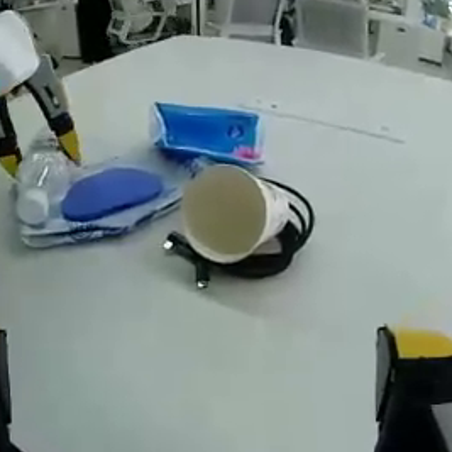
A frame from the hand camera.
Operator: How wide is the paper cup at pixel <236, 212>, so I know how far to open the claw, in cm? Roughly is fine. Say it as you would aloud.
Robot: seven centimetres
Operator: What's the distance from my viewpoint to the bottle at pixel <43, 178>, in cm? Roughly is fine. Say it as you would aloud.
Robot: thirty-three centimetres
